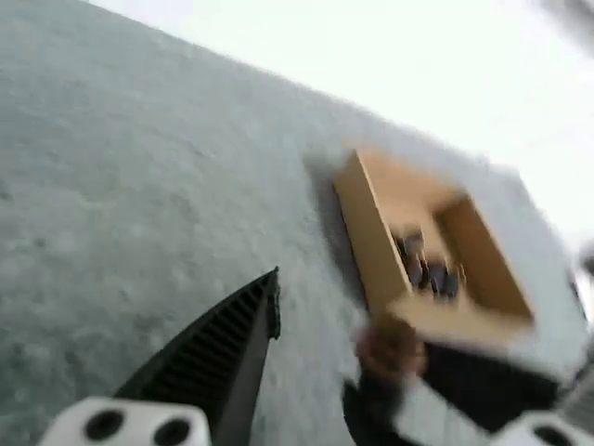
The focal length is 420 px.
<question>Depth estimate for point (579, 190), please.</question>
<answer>0.873 m or so.</answer>
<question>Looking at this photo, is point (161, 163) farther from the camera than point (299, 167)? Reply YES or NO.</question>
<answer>NO</answer>
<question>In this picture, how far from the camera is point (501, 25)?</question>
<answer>Close to 0.516 m.</answer>
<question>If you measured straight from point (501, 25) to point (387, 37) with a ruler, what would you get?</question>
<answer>Straight line: 0.153 m.</answer>
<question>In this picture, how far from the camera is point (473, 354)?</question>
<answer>0.147 m.</answer>
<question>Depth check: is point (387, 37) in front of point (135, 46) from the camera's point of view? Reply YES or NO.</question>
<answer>NO</answer>
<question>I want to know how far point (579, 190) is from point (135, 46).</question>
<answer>Best guess: 0.891 m.</answer>
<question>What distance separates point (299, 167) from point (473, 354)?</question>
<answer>0.257 m or so.</answer>
